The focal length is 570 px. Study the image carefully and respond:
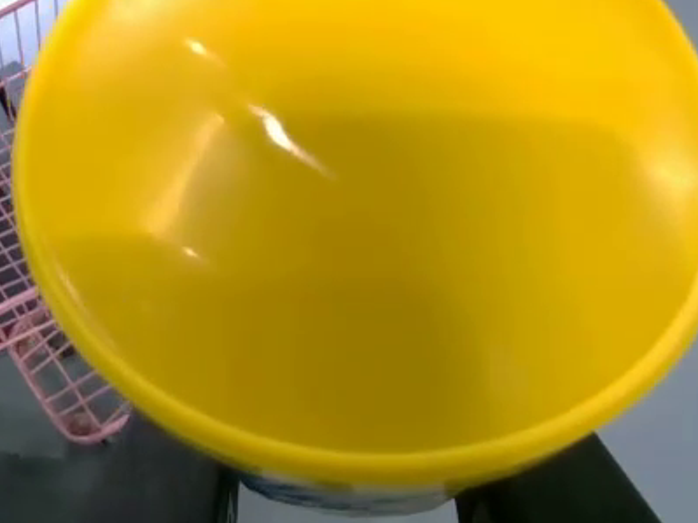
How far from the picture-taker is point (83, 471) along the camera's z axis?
1.05 m

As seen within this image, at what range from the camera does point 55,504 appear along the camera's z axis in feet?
3.35

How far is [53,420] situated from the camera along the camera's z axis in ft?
3.29

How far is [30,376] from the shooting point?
3.276 feet

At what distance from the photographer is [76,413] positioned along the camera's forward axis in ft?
3.37
